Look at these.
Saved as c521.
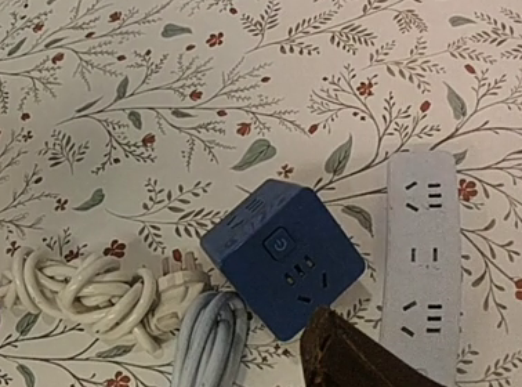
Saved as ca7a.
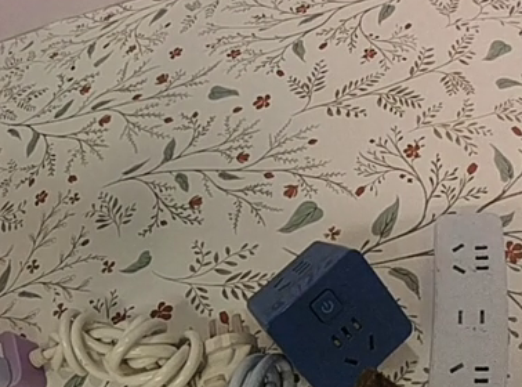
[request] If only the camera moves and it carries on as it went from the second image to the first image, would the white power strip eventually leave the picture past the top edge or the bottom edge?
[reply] The top edge
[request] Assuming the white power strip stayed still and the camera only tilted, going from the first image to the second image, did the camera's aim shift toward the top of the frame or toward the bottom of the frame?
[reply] Toward the top of the frame
